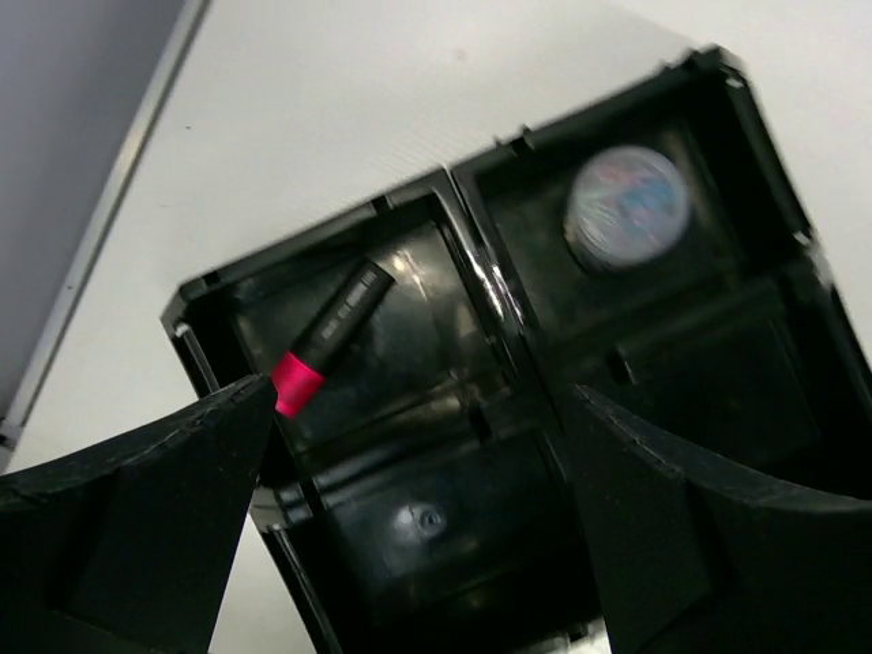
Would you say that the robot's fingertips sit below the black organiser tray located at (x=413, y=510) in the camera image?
no
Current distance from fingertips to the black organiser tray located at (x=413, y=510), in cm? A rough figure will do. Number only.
21
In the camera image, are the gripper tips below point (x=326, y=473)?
no
